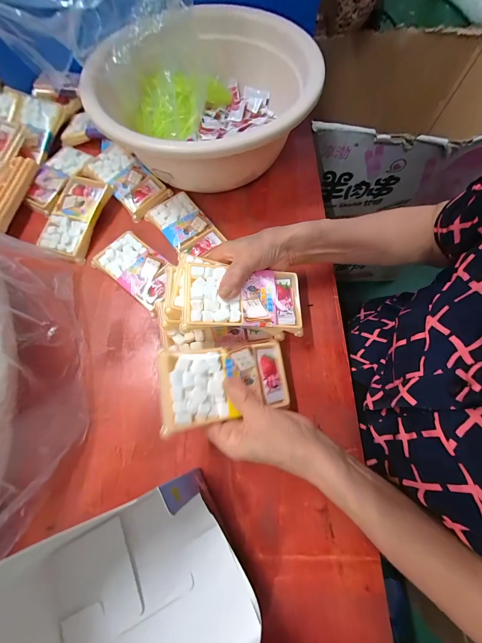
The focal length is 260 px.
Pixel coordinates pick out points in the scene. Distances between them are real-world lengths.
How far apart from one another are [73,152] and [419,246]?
1.901 feet

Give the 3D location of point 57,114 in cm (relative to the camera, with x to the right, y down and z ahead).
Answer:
(-33.0, -37.1, 46.0)

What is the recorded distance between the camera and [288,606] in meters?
0.239

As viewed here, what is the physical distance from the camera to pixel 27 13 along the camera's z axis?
300 mm

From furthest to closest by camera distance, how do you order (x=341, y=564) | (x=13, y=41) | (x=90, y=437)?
(x=13, y=41), (x=90, y=437), (x=341, y=564)

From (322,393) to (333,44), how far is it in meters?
0.819

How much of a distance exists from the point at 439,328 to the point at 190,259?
244 mm

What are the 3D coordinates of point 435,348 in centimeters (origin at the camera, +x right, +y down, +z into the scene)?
(16.1, 2.2, 21.1)

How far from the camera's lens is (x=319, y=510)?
265 mm

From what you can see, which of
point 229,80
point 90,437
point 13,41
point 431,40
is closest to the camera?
point 90,437

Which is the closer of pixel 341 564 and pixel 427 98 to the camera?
pixel 341 564

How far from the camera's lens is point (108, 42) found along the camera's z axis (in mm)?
337

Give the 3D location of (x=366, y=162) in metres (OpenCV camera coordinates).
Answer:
(0.301, -0.382, 0.616)

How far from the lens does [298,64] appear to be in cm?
43.0

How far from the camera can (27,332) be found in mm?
285

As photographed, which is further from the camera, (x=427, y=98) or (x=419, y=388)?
(x=427, y=98)

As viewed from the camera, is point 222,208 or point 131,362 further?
point 222,208

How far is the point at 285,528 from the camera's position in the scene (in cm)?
26.1

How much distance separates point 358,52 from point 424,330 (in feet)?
2.699

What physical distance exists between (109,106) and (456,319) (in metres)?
0.544

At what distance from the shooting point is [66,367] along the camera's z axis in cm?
31.1

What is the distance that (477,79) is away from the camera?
2.278 feet

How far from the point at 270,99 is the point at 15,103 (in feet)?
1.544
